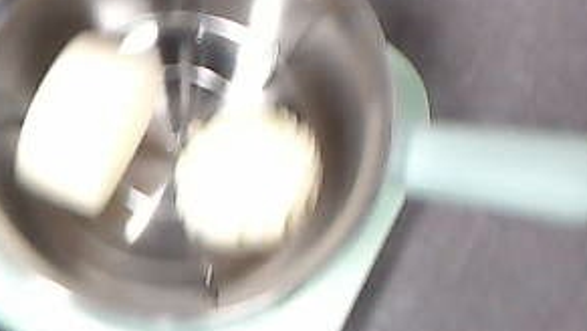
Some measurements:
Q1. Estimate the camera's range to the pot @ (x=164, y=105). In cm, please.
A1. 33.9 centimetres.

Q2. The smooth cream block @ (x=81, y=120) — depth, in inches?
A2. 12.4 inches.

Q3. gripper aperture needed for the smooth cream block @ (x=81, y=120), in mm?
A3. 40 millimetres.

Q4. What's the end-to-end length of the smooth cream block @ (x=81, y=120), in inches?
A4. 2.3 inches.

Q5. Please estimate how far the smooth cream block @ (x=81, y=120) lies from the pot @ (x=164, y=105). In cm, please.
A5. 3.7 centimetres.

